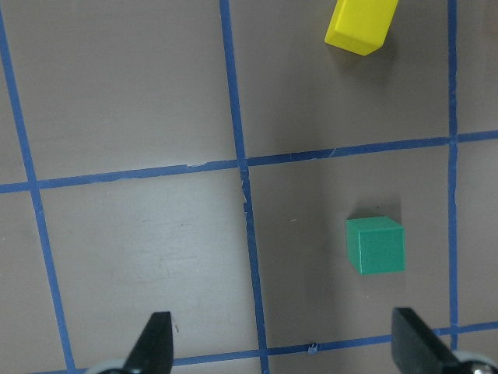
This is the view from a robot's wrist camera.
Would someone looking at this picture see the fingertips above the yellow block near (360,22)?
nope
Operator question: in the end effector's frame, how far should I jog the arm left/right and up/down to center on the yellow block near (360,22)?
right: 0.090 meters; up: 0.193 meters
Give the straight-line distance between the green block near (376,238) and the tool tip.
0.249 meters
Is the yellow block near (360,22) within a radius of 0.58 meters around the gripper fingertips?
yep
